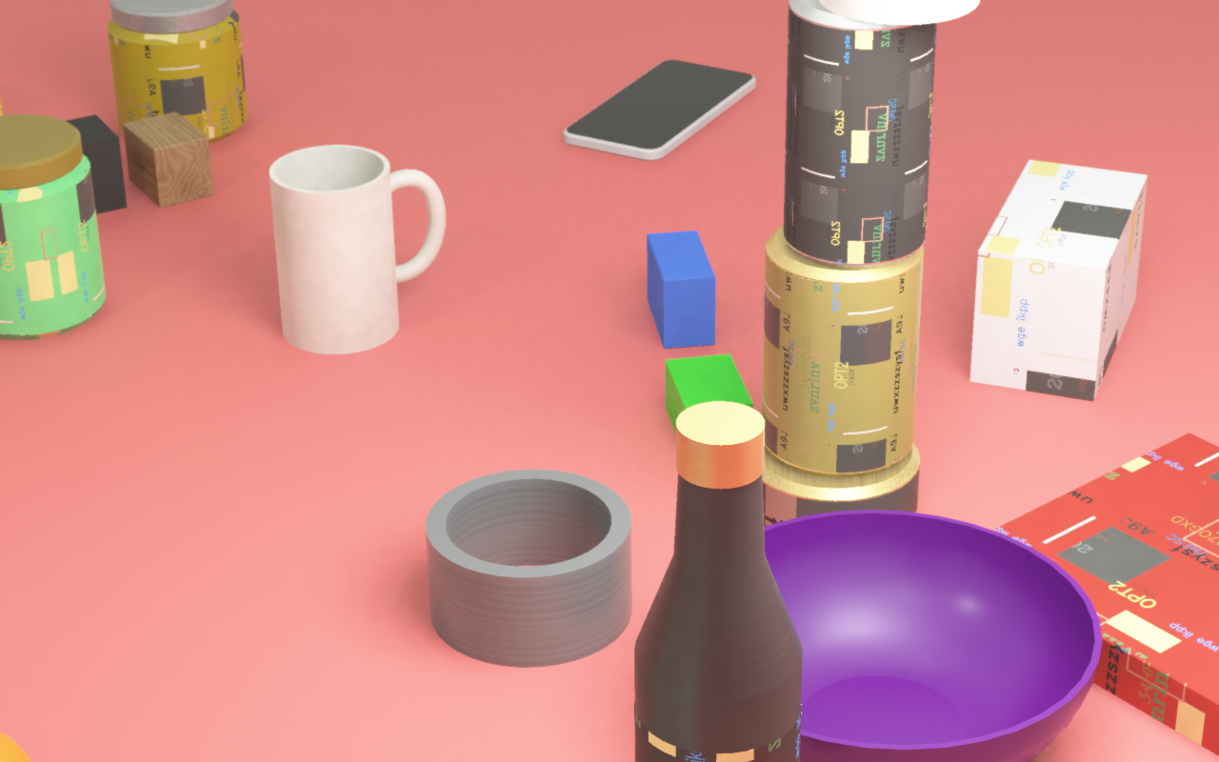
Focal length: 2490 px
Question: how far between the phone located at (659, 110) and the spot at (477, 88)
(Unit: feet) Just the number.
Answer: 0.5

Question: I need to know: is the box located at (1057, 279) nearer the camera than the bowl located at (929, 638) is?
Answer: Nope.

Question: what's the real distance the bowl located at (929, 638) to the box located at (1057, 279)
(Unit: feet) Just the number.
Answer: 0.9

Question: Please identify which of the spot at (346, 701) and the phone located at (659, 110) is nearest the camera.
Answer: spot at (346, 701)

Question: What is the distance between the camera and the spot at (851, 384)? (Unit: feet) Just the number.
Answer: 3.8

Question: The spot at (1085, 687) vs the spot at (394, 59), which is nearer the lens?
Answer: spot at (1085, 687)

